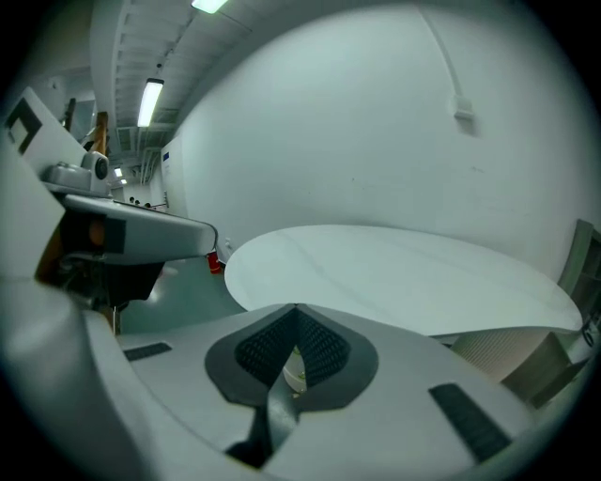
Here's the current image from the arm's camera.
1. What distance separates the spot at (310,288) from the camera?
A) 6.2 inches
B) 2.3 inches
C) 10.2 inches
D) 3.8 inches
C
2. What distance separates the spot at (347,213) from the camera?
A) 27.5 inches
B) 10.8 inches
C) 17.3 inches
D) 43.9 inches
A
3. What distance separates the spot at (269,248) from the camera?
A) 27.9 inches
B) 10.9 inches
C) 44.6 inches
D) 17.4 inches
D
